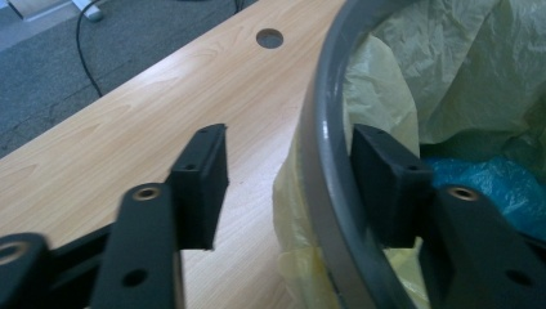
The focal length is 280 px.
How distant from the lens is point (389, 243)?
0.078m

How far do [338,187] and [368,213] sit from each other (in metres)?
0.013

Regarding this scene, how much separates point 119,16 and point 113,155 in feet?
4.302

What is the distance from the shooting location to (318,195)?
8.9cm

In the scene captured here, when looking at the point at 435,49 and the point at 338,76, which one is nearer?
the point at 338,76

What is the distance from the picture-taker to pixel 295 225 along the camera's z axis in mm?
103

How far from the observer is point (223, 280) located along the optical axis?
0.331 meters

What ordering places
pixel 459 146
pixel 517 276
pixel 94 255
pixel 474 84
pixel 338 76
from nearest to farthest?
pixel 517 276
pixel 94 255
pixel 338 76
pixel 474 84
pixel 459 146

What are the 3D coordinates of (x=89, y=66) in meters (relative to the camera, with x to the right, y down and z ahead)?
(-0.815, -0.393, 1.232)

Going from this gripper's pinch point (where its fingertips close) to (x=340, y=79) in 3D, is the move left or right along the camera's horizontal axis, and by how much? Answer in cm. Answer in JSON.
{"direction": "right", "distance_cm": 2.0}

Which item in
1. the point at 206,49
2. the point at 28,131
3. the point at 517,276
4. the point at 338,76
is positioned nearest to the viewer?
the point at 517,276

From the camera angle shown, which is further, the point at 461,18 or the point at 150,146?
the point at 150,146

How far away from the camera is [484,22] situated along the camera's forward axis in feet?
0.615

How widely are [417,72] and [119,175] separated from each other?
0.369 meters

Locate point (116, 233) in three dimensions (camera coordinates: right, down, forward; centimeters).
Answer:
(-3.6, 1.8, 6.3)

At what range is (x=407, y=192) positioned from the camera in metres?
0.073

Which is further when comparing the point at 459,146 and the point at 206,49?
the point at 206,49

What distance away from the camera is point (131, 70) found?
1238 millimetres

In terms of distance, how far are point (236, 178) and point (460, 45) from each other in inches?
11.21

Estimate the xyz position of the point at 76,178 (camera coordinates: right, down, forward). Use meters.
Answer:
(-0.263, 0.032, 0.372)

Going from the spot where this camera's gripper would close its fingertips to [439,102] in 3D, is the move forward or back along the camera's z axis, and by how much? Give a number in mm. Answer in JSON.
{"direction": "forward", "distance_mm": 106}

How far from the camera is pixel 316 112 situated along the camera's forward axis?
9.3 centimetres

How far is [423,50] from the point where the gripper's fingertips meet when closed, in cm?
14.1

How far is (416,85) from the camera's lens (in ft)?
0.643

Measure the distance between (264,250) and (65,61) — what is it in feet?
4.546

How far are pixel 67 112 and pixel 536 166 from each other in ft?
4.585

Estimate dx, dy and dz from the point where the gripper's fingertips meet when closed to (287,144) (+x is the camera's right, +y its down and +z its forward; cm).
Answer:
(1.7, -1.0, 30.3)
